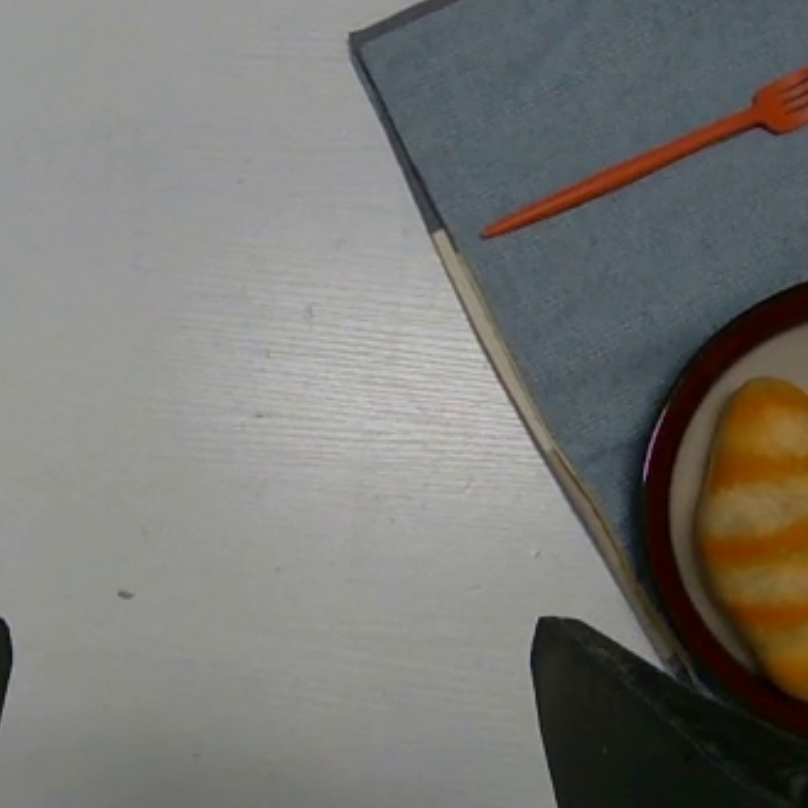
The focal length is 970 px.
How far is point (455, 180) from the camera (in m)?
0.436
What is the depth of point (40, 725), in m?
0.446
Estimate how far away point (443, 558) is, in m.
0.436
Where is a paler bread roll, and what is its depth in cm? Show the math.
Position in the image: (774, 529)
Edge pixels: (749, 382), (801, 695)
Span in pixels = √((801 - 749)² + (695 - 382)²) = 317 px
True span ≈ 13.0 cm
Distance = focal length × true span / span in pixels = 970 × 13.0 / 317 = 39.8 cm
